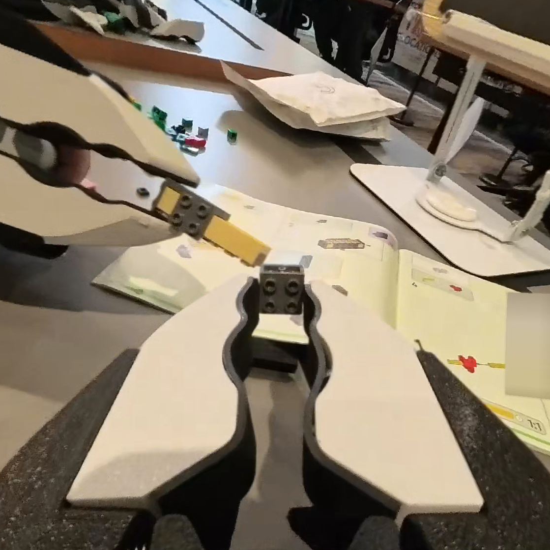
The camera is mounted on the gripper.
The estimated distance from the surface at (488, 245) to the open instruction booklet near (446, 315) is 164mm.
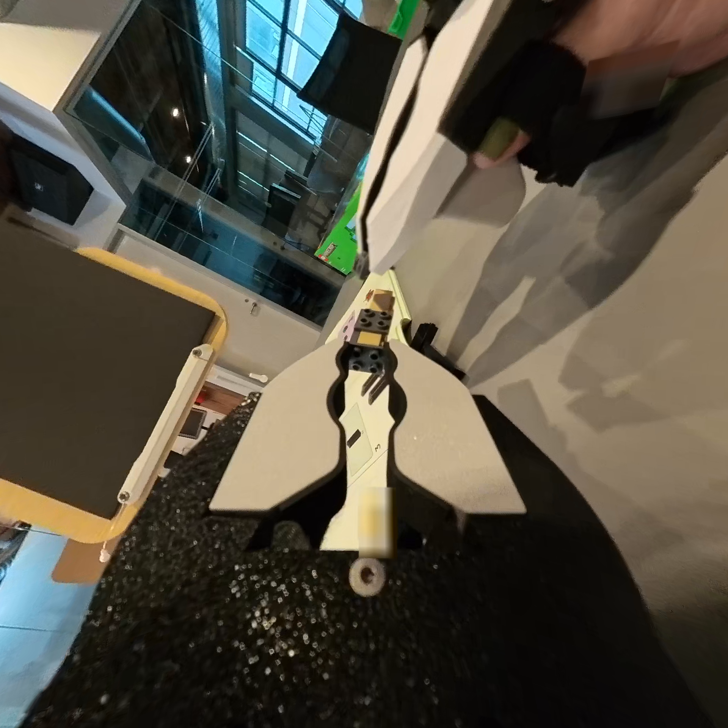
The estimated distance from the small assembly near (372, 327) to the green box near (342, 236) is 392mm.
